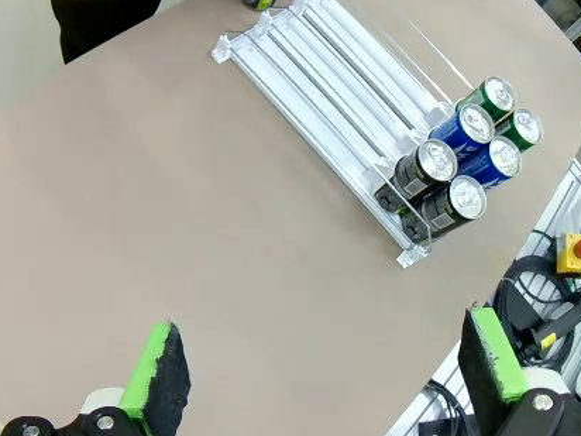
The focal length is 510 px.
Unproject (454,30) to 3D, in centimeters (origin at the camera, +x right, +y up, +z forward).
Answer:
(29.0, 32.5, 82.3)

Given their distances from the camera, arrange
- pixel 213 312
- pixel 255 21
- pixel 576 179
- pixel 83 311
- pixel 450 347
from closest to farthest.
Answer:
1. pixel 83 311
2. pixel 213 312
3. pixel 450 347
4. pixel 255 21
5. pixel 576 179

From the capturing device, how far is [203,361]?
21.07 inches

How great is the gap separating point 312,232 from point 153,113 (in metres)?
0.242

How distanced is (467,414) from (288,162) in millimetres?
511

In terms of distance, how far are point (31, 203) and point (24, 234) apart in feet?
0.119

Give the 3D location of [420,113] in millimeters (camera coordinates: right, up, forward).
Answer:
(193, 152, 727)

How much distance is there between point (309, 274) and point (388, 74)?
33.2 cm

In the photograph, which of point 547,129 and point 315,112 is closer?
point 315,112

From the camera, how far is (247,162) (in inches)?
24.38

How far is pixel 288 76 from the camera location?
670 millimetres

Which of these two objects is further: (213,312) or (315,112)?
(315,112)

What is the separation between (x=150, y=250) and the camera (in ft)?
1.806

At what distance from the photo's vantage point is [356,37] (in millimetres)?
732

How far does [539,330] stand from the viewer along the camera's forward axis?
32.40 inches

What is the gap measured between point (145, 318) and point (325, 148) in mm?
306

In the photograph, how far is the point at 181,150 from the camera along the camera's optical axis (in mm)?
596

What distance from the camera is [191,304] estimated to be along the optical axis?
54.9 centimetres

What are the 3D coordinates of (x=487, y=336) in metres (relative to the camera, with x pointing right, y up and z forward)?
(0.050, -0.030, 0.121)

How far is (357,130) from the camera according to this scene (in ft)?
2.230

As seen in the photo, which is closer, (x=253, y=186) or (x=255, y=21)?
(x=253, y=186)

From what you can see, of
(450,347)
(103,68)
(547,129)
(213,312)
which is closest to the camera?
(213,312)

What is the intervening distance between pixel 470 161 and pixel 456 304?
19.4cm
